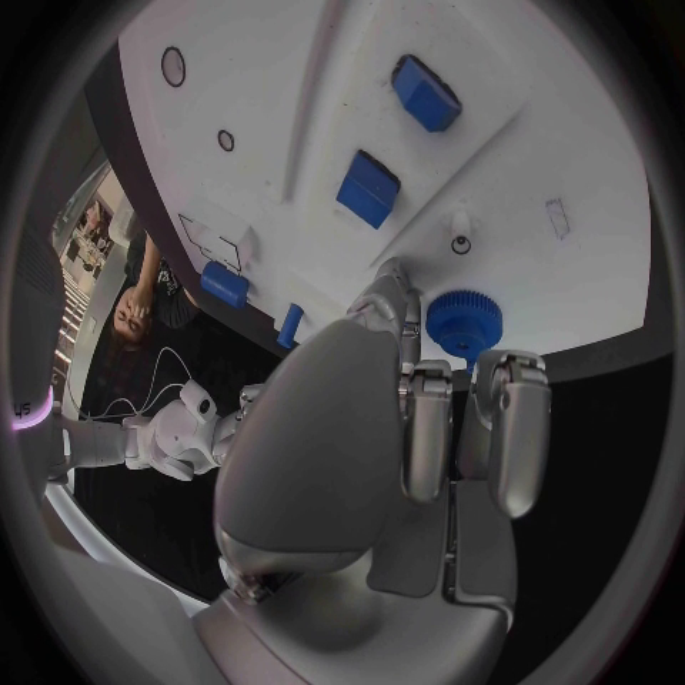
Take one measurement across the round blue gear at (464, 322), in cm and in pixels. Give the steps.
Actual size ≈ 4.5 cm
Opposite edges: (442, 347), (487, 297)
Apparent size = sqrt((487 - 442)^2 + (347 - 297)^2) = 67 px
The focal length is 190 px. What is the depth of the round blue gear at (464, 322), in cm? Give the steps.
Depth = focal length * actual size / apparent size = 190 * 4.5 / 67 = 12.8 cm
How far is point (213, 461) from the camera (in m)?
0.234
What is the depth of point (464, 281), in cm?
10.8
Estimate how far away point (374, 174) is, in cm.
6.6
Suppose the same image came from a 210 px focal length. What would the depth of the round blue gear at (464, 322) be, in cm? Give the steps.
Depth = focal length * actual size / apparent size = 210 * 4.5 / 67 = 14.1 cm
